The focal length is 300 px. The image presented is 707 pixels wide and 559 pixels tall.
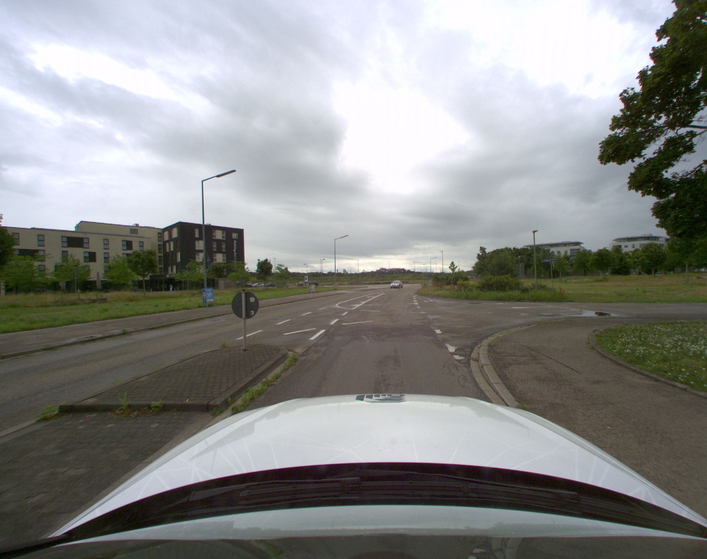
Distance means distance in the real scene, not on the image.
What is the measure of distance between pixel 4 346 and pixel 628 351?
1467cm

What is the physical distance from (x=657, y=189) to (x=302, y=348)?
11.3 meters

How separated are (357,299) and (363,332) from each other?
649 inches

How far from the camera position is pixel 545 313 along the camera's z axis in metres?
12.5

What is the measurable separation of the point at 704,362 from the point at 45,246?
3594 inches

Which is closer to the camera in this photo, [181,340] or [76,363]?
[76,363]

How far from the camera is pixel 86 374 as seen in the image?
586cm

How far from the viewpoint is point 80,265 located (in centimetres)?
6947

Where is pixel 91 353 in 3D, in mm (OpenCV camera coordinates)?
(-6300, 1758, 7809)

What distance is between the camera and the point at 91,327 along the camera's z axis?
482 inches

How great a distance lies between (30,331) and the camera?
11433 millimetres

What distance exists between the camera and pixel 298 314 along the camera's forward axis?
49.3ft

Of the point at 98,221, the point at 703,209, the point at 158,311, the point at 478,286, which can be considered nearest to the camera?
the point at 703,209

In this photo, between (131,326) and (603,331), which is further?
(131,326)

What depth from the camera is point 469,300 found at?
23.1m

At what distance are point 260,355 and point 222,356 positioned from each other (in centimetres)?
80

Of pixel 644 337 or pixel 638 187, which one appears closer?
pixel 644 337

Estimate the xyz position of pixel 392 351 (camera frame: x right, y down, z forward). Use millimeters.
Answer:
(898, 1588, 6619)

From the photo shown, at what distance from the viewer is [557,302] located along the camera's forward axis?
60.5ft

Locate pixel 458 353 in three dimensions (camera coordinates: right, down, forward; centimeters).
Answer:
(227, 156, 628)

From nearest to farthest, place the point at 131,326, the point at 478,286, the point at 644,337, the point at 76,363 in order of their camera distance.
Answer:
the point at 644,337 < the point at 76,363 < the point at 131,326 < the point at 478,286

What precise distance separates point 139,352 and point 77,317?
38.5ft

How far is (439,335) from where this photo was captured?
847 cm
